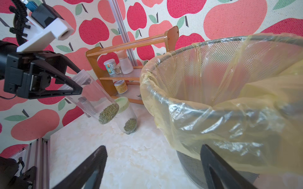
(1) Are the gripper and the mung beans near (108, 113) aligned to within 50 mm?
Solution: no
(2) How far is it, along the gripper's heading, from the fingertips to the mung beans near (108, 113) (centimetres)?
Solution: 14.2 cm
